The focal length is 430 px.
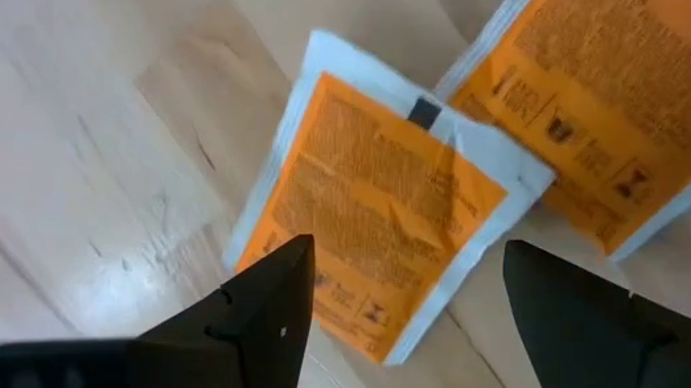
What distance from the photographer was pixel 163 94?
13.5 cm

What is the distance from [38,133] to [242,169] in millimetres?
80

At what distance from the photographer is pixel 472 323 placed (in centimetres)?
12.5

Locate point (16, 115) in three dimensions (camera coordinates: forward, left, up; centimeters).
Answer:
(15.7, 11.5, 2.8)

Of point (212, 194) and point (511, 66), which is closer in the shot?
point (511, 66)

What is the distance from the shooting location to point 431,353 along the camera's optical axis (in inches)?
5.23

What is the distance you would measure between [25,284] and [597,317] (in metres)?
0.21

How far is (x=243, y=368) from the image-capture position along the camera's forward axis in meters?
0.06

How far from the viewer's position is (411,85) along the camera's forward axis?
0.11 m

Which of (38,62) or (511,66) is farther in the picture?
(38,62)

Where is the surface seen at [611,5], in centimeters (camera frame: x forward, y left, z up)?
(8.6, -5.7, 4.0)

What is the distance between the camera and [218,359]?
5.6 centimetres

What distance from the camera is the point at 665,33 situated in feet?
0.28

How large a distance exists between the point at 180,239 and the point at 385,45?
0.10m

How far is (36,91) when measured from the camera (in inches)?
5.93

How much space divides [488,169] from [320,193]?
0.05m

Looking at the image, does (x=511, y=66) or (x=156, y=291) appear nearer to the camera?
(x=511, y=66)

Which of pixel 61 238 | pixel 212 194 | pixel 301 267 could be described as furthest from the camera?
pixel 61 238

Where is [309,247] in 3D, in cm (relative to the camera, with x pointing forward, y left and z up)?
(10.1, 0.8, -1.2)

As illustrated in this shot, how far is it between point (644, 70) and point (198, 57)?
11.6 cm

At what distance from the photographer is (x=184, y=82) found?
0.13 meters

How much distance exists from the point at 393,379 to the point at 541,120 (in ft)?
0.31

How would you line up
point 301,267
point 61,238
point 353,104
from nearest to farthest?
1. point 301,267
2. point 353,104
3. point 61,238
